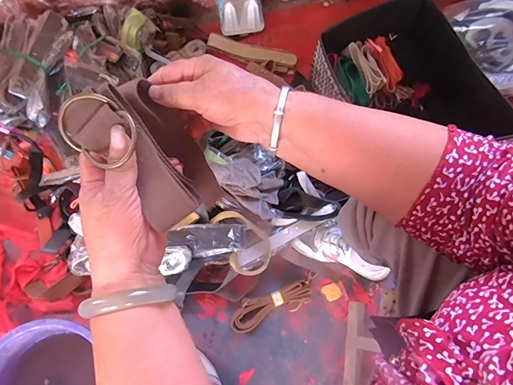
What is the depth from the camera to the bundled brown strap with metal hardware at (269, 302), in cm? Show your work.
Edge pixels: (231, 318), (315, 275)
Actual span across the view ≈ 21.6 cm
Span in the image = √((315 - 231)² + (318 - 275)²) = 94 px
Focal length ≈ 340 px
Distance = focal length × actual span / span in the image = 340 × 21.6 / 94 = 78.1 cm
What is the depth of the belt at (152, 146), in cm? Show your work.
Edge pixels: (74, 96), (186, 216)
Actual span across the view ≈ 13.8 cm
Span in the image = √((186 - 74)² + (216 - 96)²) = 164 px
Distance = focal length × actual span / span in the image = 340 × 13.8 / 164 = 28.6 cm
